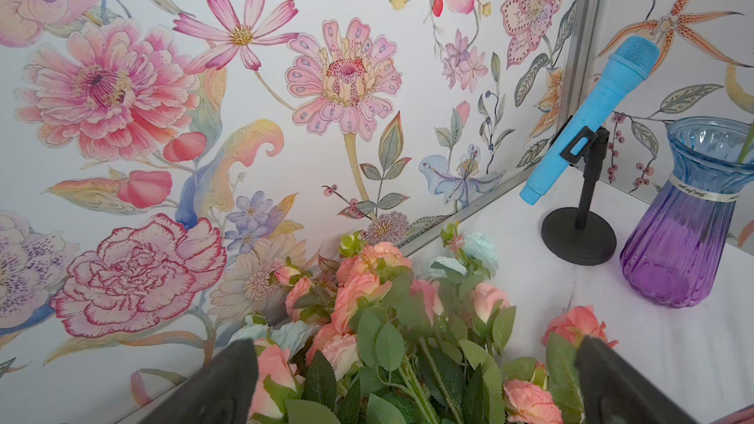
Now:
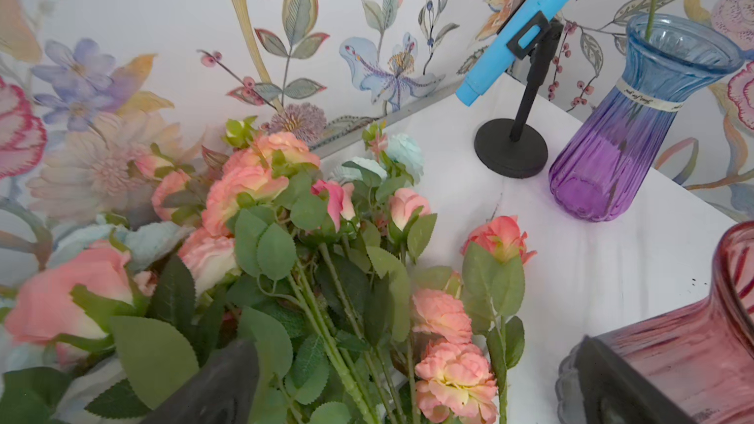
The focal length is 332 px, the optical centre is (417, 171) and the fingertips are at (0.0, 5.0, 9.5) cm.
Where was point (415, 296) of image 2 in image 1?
[506, 386]
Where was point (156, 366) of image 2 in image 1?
out of view
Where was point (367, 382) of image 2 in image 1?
out of view
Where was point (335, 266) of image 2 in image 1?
[433, 358]
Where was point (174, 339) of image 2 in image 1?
[330, 419]
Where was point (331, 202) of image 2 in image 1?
[426, 300]
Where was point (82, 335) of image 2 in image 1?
[267, 414]
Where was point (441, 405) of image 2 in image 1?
out of view
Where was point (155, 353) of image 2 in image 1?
out of view
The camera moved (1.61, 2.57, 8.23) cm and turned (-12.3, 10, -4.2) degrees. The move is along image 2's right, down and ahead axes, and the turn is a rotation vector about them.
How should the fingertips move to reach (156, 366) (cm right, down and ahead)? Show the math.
In image 1: out of view, so can't triangulate
Depth ~ 19.8 cm
Right of the camera ~ -15.6 cm
Down from the camera ~ 10.9 cm
From the fingertips = (right, down, depth) - fingertips = (-15.6, 10.9, 19.8) - (0.0, 5.0, 9.5) = (-15.6, 5.9, 10.3) cm
Is that point where the fingertips would close? no
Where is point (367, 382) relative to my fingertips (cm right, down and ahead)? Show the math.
In image 1: out of view, so can't triangulate
Depth ~ 26.7 cm
Right of the camera ~ -4.1 cm
Down from the camera ~ 15.9 cm
From the fingertips = (right, down, depth) - fingertips = (-4.1, 15.9, 26.7) - (0.0, 5.0, 9.5) = (-4.1, 10.9, 17.2) cm
Is that point where the fingertips would close? no
